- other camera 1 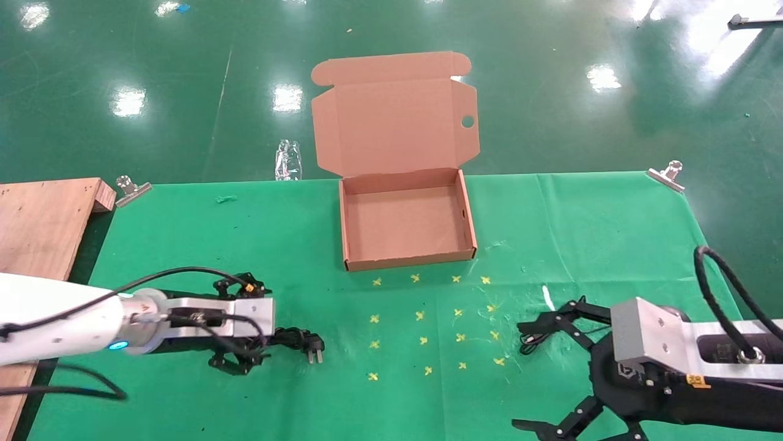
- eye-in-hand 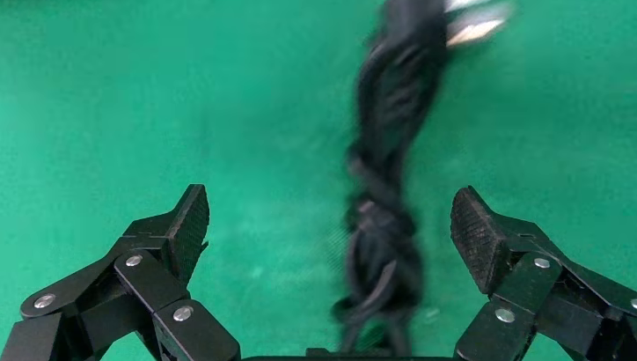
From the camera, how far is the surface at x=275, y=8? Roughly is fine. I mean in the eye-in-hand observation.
The camera is 18 cm from the surface at x=275, y=8.
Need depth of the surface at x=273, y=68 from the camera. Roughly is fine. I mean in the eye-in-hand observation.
The camera is 19 cm from the surface at x=273, y=68.
